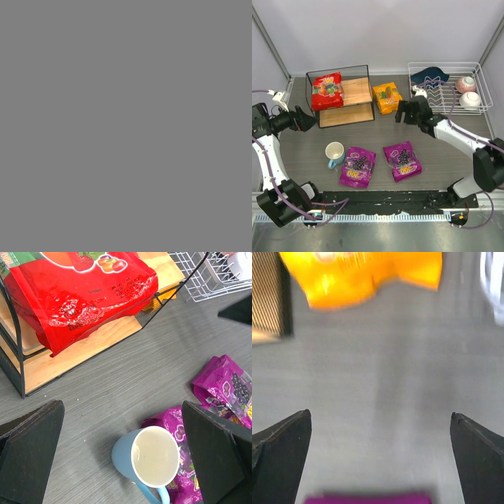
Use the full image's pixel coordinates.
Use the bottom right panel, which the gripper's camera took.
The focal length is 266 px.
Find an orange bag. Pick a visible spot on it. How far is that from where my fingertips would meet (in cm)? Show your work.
Where the fingertips would meet: pixel (378, 419), depth: about 14.9 cm
Orange bag: pixel (362, 259), depth: about 21.4 cm
Ahead = object depth - fingertip depth = 21.4 - 14.9 = 6.5 cm
Right of the fingertips: about -1.4 cm
Down from the fingertips: about -12.2 cm
Total distance = sqrt(ahead^2 + right^2 + down^2) = sqrt(6.5^2 + (-1.4)^2 + (-12.2)^2) = 13.9 cm
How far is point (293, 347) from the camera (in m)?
0.290
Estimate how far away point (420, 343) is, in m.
0.251
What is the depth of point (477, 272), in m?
0.235
